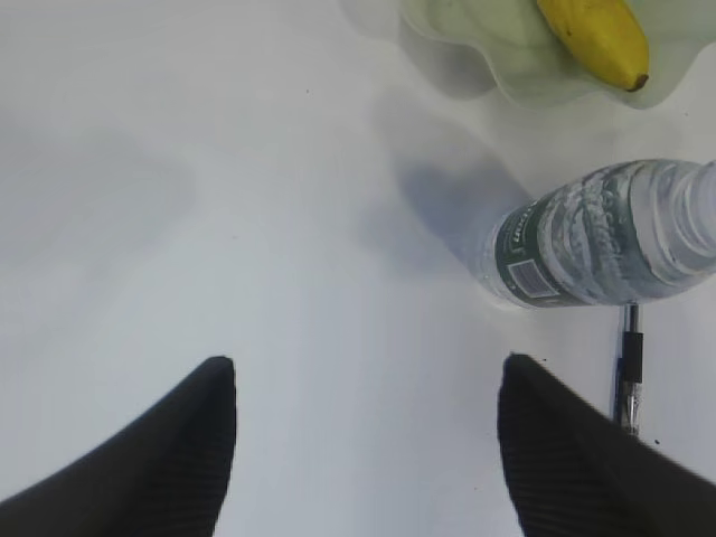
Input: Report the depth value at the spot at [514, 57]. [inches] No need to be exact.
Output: 14 inches
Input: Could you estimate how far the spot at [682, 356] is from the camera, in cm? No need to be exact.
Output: 34 centimeters
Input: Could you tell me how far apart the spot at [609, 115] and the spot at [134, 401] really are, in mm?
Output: 332 millimeters
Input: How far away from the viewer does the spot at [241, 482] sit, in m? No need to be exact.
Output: 0.29 meters
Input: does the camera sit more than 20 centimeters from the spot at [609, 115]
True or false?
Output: True
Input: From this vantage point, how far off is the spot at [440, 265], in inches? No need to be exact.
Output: 13 inches
